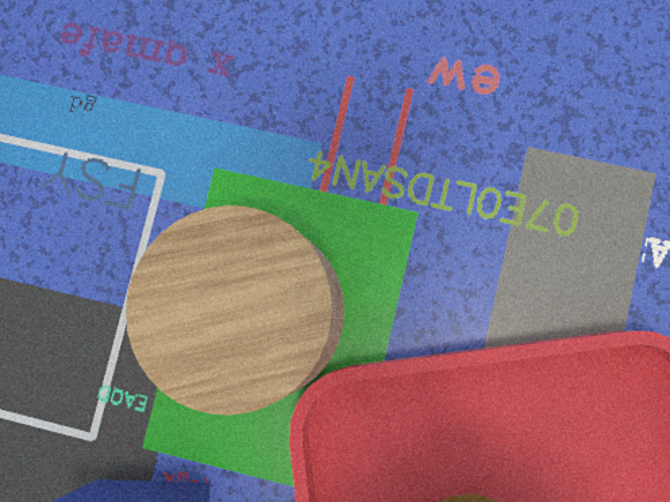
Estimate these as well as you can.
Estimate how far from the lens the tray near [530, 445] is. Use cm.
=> 20.8cm
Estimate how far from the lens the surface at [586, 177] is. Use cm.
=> 21.9cm
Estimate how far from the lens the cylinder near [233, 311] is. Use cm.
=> 19.0cm
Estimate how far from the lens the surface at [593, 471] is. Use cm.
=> 20.5cm
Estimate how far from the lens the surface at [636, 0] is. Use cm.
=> 22.4cm
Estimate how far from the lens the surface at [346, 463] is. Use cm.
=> 21.4cm
